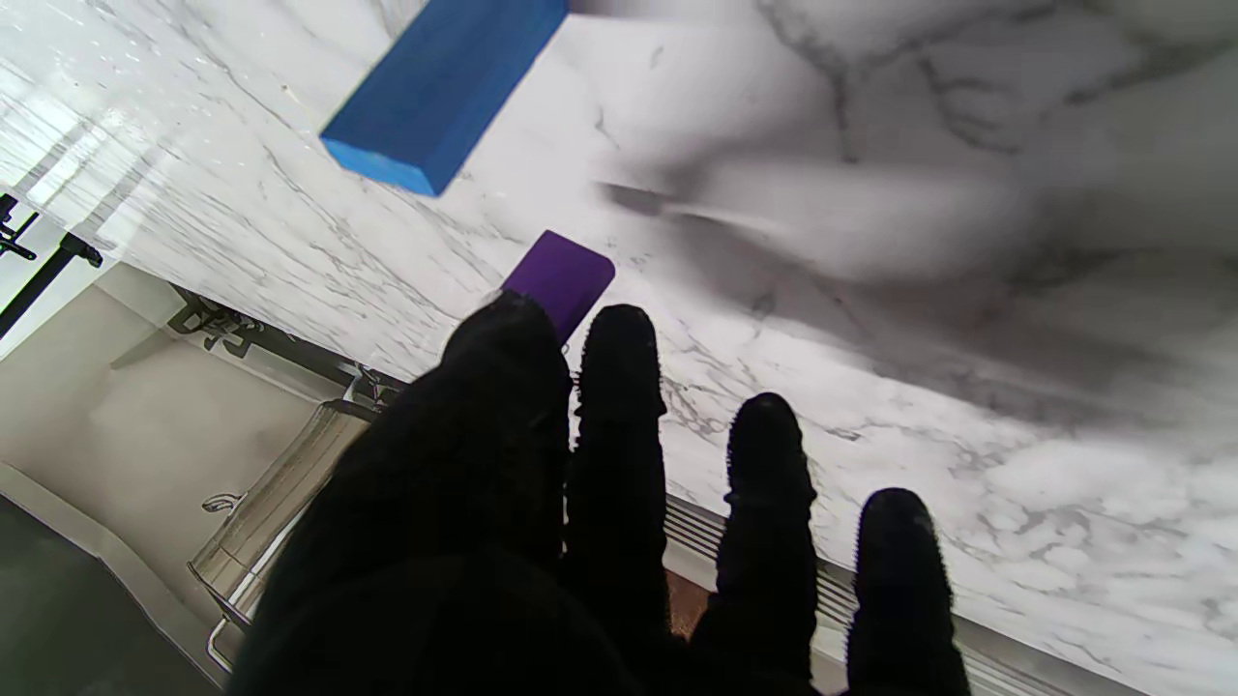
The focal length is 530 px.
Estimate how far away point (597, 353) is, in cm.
10.8
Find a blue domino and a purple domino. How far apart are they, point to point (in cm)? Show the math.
Blue domino: at (439, 87), depth ≈ 8.0 cm
Purple domino: at (558, 280), depth ≈ 11.9 cm
Offset in the image plane ≈ 2.7 cm
Depth offset = 11.9 - 8.0 = 3.9 cm
Distance = √(offset in the image plane² + depth offset²) = √(2.7² + 3.9²) = 4.7 cm
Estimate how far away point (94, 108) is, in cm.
24.2
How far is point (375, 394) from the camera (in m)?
0.655
